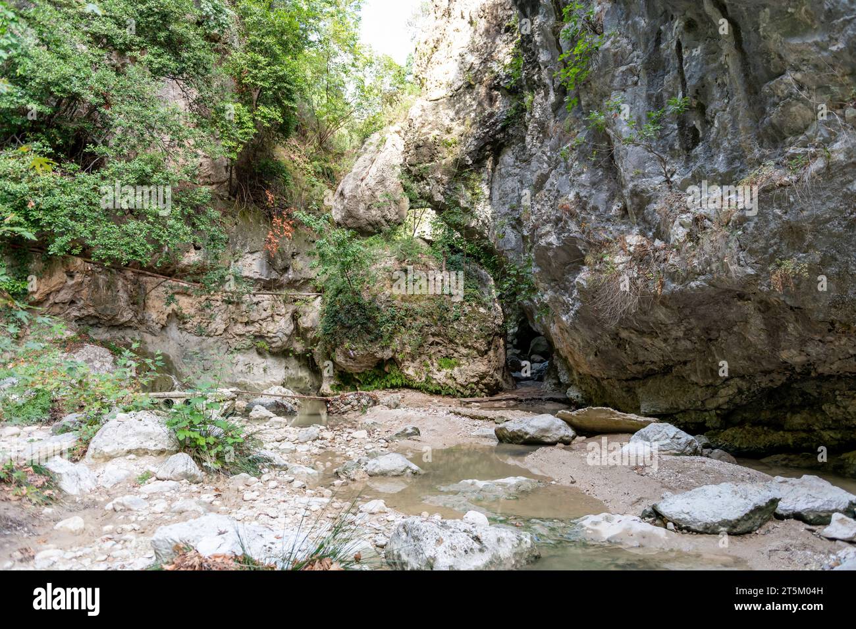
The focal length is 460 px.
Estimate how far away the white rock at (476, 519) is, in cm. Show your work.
Opposite edges: (462, 517), (489, 524)
True size ≈ 28.2 cm
Apparent size = √((489 − 462)² + (524 − 517)²) = 28 px
Depth = focal length × true size / apparent size = 460 × 28.2 / 28 = 463.3 cm
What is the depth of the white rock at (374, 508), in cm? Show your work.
Opposite edges: (359, 509), (387, 507)
True size ≈ 30.4 cm
Apparent size = √((387 − 359)² + (509 − 507)²) = 28 px
Depth = focal length × true size / apparent size = 460 × 30.4 / 28 = 499.4 cm
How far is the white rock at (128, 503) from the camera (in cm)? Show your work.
Opposite edges: (107, 505), (148, 503)
True size ≈ 37.3 cm
Apparent size = √((148 − 107)² + (505 − 503)²) = 41 px
Depth = focal length × true size / apparent size = 460 × 37.3 / 41 = 418.5 cm
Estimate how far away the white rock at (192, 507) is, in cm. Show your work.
Opposite edges: (170, 509), (208, 509)
True size ≈ 35.8 cm
Apparent size = 208 − 170 = 38 px
Depth = focal length × true size / apparent size = 460 × 35.8 / 38 = 433.4 cm
